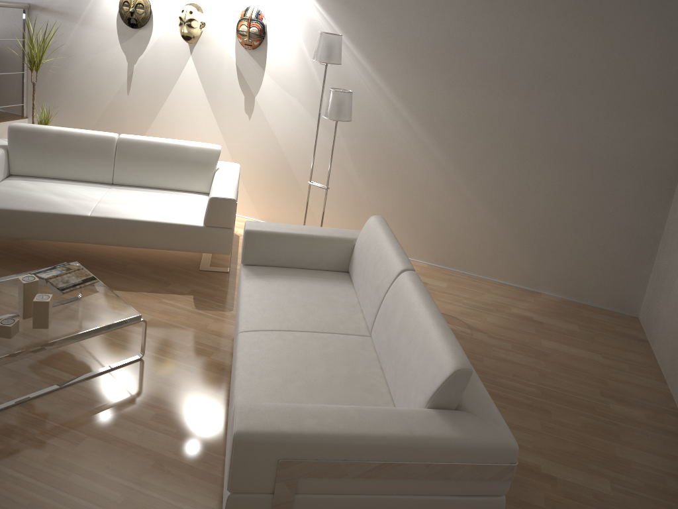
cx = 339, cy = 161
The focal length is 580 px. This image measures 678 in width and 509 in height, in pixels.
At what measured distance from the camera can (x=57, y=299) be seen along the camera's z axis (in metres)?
2.84

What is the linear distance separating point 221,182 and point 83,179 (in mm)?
1023

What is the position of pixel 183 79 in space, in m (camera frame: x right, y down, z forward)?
(-1.33, -0.70, 4.93)

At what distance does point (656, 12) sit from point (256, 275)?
121 inches

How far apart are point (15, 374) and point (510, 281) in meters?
3.31

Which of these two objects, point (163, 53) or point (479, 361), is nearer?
point (479, 361)

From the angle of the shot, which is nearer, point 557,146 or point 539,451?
point 539,451

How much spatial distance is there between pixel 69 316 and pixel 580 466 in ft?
7.97

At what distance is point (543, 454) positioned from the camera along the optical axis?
263 centimetres

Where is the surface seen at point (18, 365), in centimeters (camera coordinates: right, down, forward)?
(-150, 95, 270)

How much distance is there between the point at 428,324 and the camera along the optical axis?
2.16 metres

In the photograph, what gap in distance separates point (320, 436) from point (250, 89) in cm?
343

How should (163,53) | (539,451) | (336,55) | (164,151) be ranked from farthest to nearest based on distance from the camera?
(163,53) → (164,151) → (336,55) → (539,451)

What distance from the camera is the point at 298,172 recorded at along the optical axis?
15.7ft

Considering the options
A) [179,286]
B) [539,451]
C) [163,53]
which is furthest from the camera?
[163,53]

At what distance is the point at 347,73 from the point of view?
450 cm

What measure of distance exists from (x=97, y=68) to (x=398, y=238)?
3044mm

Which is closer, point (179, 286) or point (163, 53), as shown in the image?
point (179, 286)

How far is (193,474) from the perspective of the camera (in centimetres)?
223

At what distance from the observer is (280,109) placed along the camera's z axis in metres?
4.72

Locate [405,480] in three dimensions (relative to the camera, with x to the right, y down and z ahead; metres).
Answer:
(0.20, 0.98, 1.78)

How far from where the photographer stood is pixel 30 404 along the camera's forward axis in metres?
2.47

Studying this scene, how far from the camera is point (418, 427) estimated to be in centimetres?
181
